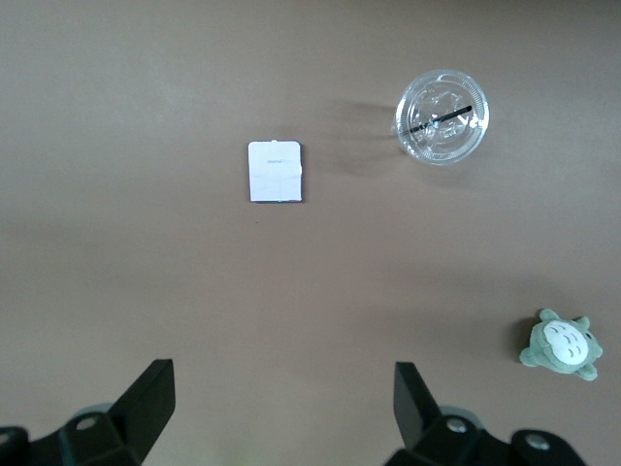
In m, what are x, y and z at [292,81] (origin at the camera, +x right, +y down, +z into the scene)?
(-0.029, -0.217, 0.529)

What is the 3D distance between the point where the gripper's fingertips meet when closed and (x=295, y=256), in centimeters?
41.2

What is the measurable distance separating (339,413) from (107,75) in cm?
63.2

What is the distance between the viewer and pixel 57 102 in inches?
21.35

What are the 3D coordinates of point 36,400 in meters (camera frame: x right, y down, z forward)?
(-0.470, 0.282, 0.632)

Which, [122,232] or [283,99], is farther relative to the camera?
[122,232]

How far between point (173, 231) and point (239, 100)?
219 mm

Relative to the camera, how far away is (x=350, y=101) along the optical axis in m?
0.532

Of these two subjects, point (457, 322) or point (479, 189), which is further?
point (457, 322)

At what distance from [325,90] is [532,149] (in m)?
0.309

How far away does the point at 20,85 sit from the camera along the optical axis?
0.540m

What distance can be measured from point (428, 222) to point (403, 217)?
0.126ft

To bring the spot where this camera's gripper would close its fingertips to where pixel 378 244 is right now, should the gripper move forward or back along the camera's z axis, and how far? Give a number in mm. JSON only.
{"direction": "forward", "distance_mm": 404}

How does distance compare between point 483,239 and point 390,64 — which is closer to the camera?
point 390,64

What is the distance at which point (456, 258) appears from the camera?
569 mm

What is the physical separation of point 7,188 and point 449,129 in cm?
63.7

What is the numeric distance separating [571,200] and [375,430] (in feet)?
1.560

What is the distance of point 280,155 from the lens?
543 mm

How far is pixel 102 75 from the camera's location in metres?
0.534

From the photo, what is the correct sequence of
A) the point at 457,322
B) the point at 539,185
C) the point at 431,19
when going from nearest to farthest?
the point at 431,19 → the point at 539,185 → the point at 457,322

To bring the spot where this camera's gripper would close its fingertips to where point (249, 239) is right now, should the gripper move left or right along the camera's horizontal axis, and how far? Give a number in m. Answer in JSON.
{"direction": "left", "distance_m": 0.085}

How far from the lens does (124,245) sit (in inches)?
22.78

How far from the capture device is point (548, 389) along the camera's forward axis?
1.981 ft

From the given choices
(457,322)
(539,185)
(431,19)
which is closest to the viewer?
(431,19)

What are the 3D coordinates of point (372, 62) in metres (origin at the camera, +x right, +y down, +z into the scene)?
(0.083, -0.240, 0.522)

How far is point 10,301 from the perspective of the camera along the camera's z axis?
1.969 feet

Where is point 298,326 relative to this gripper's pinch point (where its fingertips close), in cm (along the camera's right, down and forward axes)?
(-1.2, 8.6, 43.2)
